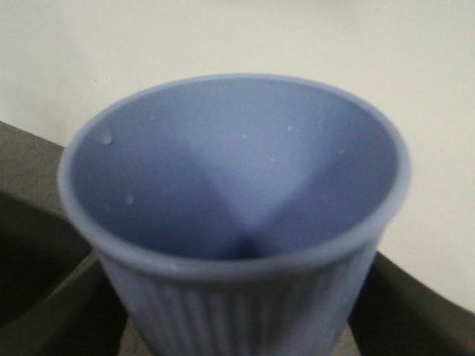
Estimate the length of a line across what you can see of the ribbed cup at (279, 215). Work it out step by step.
Real size ≈ 6.4 cm
Edge pixels: (68, 215), (394, 215)
Size in pixels = 394 - 68 = 326 px
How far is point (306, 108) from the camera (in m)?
0.118
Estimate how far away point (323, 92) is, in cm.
11.3
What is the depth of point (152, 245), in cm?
12.2
